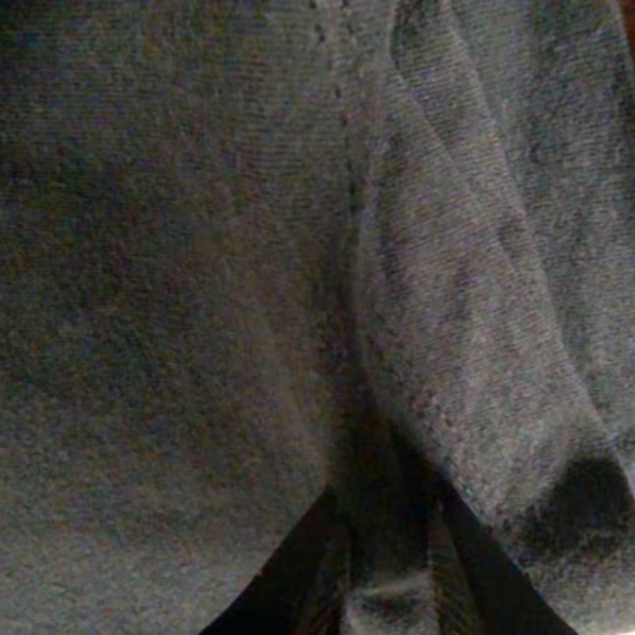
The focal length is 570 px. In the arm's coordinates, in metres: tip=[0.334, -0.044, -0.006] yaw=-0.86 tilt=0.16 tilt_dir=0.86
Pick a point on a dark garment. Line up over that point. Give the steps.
Dark garment: pixel (249, 306)
Where the gripper would land: (387, 525)
Error right in the picture ≈ -0.021 m
Error up in the picture ≈ 0.037 m
Picture right, in the arm's axes = (cos(yaw), sin(yaw)) = (cos(-0.86), sin(-0.86)) = (0.652, -0.758)
Picture up, in the arm's axes = (-sin(yaw), cos(yaw)) = (0.758, 0.652)
Move = error right × picture right + error up × picture up = -0.021 × (0.652, -0.758) + 0.037 × (0.758, 0.652) = (0.014, 0.040) m
New position = tip + move = (0.334, -0.044) + (0.014, 0.040) = (0.348, -0.004) m
Distance to move = √(0.014² + 0.040²) = 0.042 m
Lined up before the move (within 0.02 m)? 0.042 ≥ 0.02, so no
